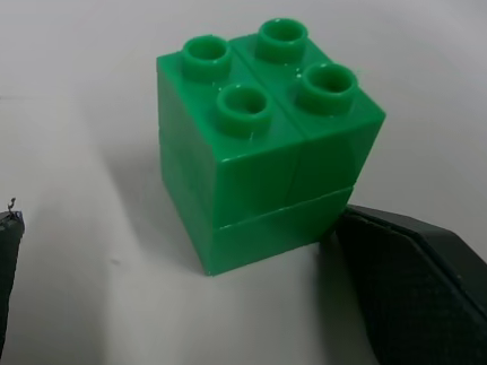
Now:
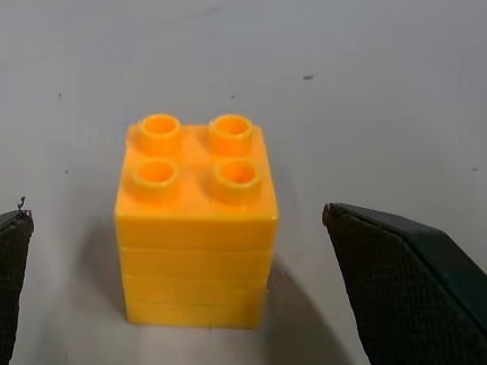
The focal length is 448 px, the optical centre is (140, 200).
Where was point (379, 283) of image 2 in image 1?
on the gripper
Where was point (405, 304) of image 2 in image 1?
on the gripper
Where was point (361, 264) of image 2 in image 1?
on the gripper
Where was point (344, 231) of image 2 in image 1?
on the gripper
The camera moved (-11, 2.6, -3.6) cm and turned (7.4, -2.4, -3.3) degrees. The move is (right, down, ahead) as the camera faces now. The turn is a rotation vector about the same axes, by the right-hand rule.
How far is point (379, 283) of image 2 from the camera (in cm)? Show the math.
Same point in image 1: it moves with the camera, so can't triangulate
Depth by eye: about 7.8 cm
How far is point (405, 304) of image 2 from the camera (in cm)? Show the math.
Same point in image 1: it moves with the camera, so can't triangulate
Depth by eye: about 7.0 cm
